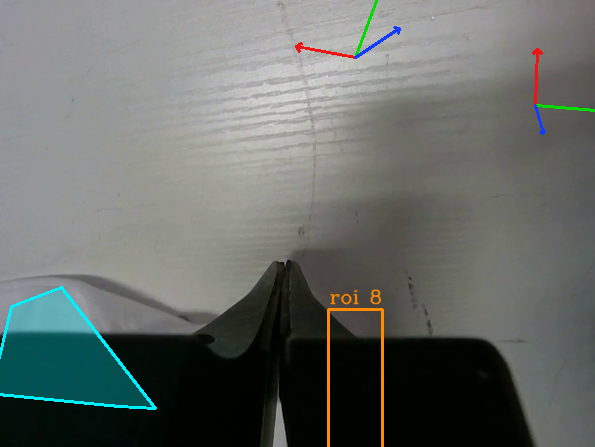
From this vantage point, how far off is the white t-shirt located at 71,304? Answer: About 18.6 cm.
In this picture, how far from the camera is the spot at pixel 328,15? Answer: About 13.3 cm.
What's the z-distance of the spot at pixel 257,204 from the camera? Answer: About 15.5 cm.
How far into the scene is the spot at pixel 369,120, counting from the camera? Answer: About 13.9 cm.
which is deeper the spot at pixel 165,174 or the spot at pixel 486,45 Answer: The spot at pixel 165,174.
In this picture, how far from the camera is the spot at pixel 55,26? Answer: About 15.2 cm.
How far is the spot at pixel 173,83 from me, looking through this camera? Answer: About 14.9 cm.
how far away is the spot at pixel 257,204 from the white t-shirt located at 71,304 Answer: About 11.2 cm.
